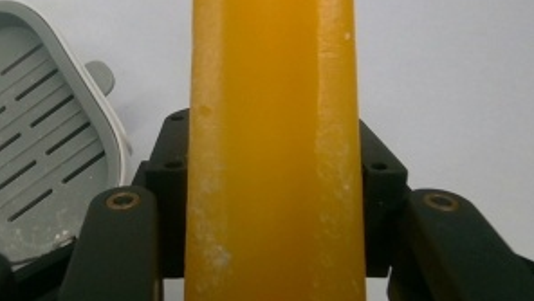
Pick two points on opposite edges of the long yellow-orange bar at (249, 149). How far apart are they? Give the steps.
Physical span ≈ 3.2 cm
Opposite edges: (190, 149), (358, 149)
Apparent span = 358 − 190 = 168 px
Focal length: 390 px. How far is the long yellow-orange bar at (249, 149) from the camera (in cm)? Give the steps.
Depth = focal length × physical span ÷ apparent span = 390 × 3.2 ÷ 168 = 7.4 cm
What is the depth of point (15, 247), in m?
0.177
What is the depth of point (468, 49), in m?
0.264
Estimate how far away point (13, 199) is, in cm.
18.4
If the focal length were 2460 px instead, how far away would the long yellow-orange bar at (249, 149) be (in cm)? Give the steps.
Depth = focal length × physical span ÷ apparent span = 2460 × 3.2 ÷ 168 = 46.9 cm
